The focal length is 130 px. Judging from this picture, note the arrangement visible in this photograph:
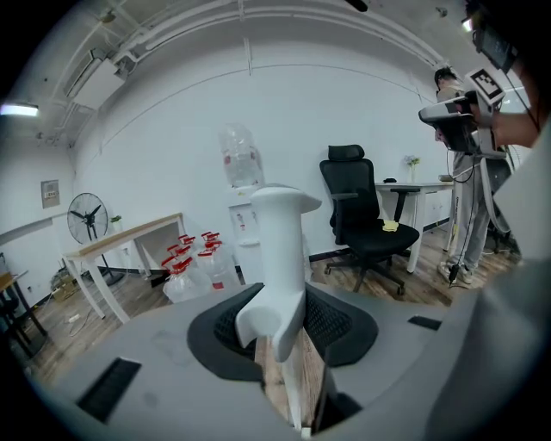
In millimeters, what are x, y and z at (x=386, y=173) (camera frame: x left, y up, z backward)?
(-1199, 520, -1152)

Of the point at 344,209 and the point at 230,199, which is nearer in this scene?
the point at 230,199

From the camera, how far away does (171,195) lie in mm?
1099

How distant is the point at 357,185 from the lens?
1.003 meters

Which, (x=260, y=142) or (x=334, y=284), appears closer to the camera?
(x=334, y=284)

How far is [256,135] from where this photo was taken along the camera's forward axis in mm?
1032

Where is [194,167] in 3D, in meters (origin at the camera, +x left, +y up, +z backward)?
(0.787, 0.499, -1.056)

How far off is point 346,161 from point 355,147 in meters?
0.168

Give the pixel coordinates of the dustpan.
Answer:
(280, 254)

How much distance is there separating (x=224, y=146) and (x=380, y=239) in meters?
1.204

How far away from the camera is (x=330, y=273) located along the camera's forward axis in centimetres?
108.3

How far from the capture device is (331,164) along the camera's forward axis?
3.368 feet

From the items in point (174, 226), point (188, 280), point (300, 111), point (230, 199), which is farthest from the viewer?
point (174, 226)

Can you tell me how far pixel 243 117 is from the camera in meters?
0.982

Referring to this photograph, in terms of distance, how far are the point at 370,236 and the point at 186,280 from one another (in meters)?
1.098

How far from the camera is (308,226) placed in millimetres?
1245

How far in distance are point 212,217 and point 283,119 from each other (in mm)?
1132

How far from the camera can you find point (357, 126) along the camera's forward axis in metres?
1.029
